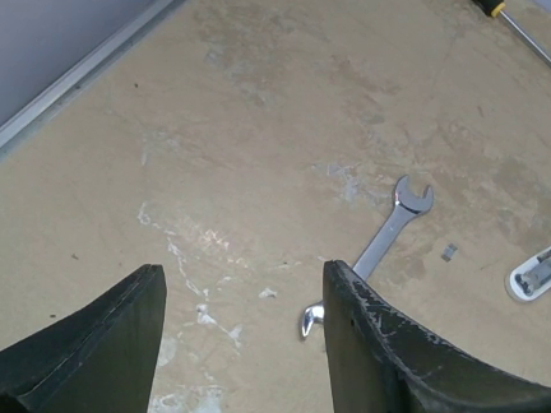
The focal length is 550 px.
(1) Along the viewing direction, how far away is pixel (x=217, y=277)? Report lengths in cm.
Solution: 40.2 cm.
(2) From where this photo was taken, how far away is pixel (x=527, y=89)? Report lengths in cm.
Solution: Close to 54.6 cm.
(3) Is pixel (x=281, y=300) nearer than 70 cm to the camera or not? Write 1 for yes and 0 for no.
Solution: 1
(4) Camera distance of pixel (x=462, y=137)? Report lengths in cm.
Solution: Somewhere near 50.4 cm.
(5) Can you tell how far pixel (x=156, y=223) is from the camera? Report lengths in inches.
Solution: The depth is 16.1 in.
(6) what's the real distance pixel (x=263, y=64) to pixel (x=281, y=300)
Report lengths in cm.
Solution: Somewhere around 21.4 cm.
